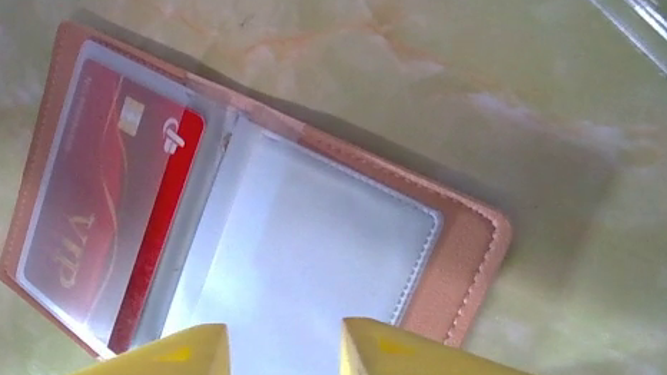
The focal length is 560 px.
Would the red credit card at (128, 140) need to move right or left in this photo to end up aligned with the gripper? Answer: right
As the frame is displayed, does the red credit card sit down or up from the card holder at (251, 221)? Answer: up
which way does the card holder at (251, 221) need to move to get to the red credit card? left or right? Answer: left
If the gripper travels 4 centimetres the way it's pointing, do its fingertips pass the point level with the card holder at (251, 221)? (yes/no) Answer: no
